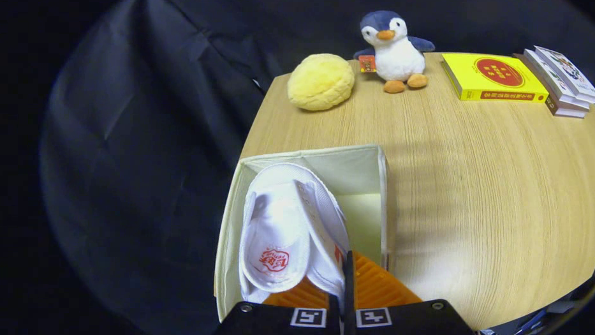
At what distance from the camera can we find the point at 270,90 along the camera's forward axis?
2.160 ft

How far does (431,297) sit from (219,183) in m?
0.863

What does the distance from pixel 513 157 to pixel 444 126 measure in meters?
0.159

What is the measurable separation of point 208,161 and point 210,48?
54.3 cm

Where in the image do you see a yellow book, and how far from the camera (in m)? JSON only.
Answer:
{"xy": [492, 79], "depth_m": 0.265}

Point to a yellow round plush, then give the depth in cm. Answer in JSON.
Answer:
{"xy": [319, 81], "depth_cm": 39.9}

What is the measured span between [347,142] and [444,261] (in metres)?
0.312

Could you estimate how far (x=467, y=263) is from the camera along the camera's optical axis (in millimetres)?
203

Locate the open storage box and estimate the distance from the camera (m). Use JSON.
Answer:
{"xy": [373, 175], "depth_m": 0.267}

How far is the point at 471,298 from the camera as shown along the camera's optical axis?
168mm

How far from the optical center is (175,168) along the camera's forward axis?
0.701 meters

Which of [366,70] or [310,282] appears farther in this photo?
[366,70]

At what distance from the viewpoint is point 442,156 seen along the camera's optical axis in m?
0.304

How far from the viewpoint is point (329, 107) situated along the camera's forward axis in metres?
0.465

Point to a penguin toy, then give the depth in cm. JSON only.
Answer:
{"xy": [394, 52], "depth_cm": 33.9}

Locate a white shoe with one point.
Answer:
[289,231]

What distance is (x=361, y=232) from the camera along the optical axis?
30.0 centimetres

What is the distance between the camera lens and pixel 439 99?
13.85 inches

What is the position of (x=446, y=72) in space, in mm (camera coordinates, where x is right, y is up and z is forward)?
(352, 279, 369)

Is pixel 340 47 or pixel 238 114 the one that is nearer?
pixel 340 47

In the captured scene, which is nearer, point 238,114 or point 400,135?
point 400,135

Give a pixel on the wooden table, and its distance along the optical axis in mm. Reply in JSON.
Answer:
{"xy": [486, 198], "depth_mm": 230}

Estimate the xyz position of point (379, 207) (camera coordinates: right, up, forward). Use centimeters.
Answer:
(12.7, -7.3, 30.4)
